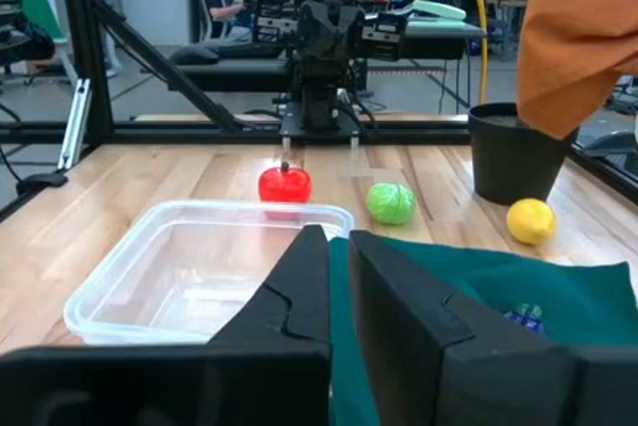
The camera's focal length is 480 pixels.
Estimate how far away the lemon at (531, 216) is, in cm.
45.8
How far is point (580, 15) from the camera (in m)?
0.317
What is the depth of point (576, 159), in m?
0.674
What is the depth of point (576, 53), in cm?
32.1
